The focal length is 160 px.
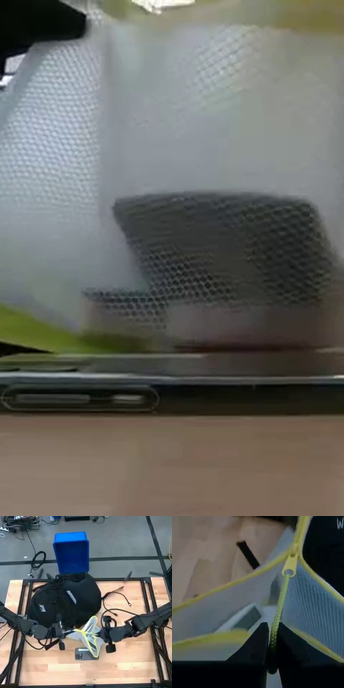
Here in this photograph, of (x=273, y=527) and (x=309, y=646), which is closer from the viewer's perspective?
(x=309, y=646)

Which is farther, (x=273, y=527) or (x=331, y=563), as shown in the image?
(x=273, y=527)

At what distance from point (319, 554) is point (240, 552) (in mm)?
196

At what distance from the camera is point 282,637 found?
0.265 ft

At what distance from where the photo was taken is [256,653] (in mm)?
63

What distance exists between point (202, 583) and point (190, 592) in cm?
3.4

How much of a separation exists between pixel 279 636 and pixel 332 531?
1.192 feet

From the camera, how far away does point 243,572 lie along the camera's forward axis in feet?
1.24

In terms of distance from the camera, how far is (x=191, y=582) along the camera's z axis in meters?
0.34

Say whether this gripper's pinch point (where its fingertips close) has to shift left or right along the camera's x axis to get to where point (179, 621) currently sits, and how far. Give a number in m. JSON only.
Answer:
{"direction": "left", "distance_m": 0.148}

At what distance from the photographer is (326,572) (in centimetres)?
34.3

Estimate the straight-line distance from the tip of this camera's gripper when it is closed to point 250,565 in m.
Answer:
0.31

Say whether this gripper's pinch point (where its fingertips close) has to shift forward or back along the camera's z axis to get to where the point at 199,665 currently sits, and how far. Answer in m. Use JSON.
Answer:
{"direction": "back", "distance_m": 0.074}

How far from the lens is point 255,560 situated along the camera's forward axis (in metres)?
0.41

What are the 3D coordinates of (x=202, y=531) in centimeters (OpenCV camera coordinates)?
(-15.1, -19.3, 41.7)

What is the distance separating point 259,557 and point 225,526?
0.14 metres

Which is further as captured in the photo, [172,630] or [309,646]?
[172,630]

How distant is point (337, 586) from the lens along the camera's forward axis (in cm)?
33.8

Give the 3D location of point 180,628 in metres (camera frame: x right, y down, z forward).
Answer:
(-0.136, 0.047, 0.270)

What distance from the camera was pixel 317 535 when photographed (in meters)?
0.36

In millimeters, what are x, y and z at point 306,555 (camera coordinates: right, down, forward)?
(110, -105, 353)

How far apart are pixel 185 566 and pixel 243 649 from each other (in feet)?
1.12

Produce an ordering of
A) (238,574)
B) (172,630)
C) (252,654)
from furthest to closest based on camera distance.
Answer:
(238,574) > (172,630) > (252,654)

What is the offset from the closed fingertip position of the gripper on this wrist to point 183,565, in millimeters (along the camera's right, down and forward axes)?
(-179, -101, 242)

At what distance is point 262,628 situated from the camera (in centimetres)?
9.3

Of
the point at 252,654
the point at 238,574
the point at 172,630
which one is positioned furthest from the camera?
the point at 238,574

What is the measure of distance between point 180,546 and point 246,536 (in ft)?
0.59
